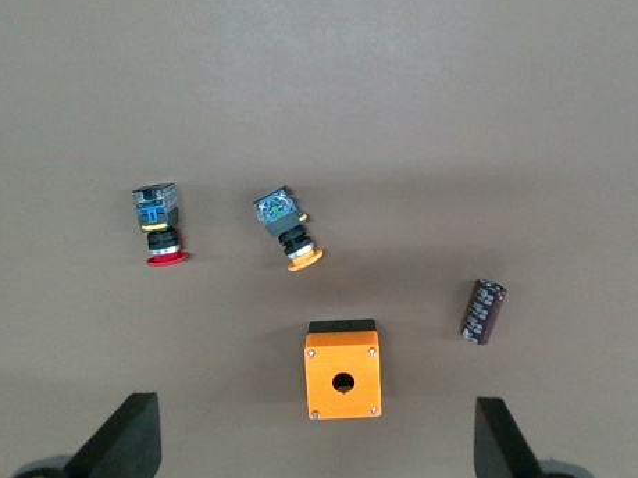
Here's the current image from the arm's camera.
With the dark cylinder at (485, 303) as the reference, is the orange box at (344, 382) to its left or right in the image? Left
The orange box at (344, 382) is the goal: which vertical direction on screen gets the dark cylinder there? Down
